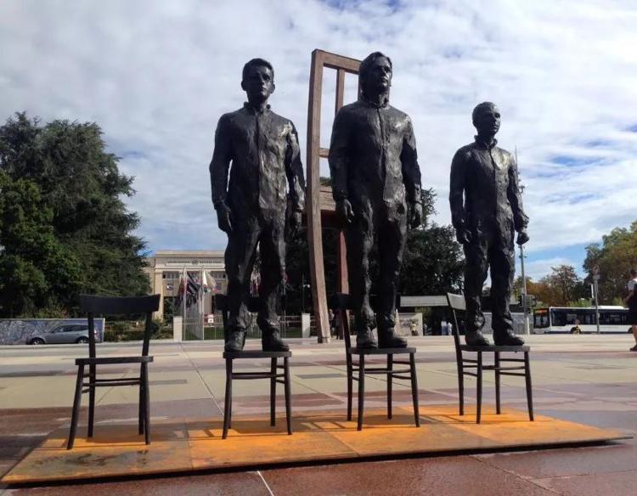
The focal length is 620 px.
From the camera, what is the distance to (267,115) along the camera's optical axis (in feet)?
16.6

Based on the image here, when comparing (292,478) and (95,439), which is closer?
(292,478)

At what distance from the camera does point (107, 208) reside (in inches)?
1694

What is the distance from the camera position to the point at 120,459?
3.78m

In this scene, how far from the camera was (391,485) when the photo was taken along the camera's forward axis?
10.8ft

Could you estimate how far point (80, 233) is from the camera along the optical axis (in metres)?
42.4

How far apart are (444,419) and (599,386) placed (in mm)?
3653

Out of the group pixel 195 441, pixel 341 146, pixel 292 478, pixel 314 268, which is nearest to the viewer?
pixel 292 478

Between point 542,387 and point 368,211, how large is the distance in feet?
13.6

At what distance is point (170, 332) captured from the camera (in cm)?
3678

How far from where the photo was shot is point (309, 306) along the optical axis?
4522 cm

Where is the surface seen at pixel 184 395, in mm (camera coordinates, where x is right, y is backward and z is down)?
(-1619, -7449, 1784)

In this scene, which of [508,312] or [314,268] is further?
[314,268]

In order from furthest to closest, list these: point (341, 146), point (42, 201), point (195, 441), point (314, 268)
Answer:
point (42, 201) → point (314, 268) → point (341, 146) → point (195, 441)

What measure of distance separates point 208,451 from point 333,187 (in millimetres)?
2276

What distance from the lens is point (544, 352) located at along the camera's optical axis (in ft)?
50.0

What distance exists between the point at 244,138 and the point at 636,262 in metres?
60.3

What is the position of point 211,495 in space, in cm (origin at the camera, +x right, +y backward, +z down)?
(-55, -315, 127)

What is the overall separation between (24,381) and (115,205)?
36.3m

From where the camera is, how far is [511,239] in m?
5.82

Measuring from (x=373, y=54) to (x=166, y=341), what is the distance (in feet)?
85.5

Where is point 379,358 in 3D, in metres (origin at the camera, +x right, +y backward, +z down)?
(1.23, -12.49, 2.25)

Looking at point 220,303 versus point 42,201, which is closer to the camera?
point 220,303
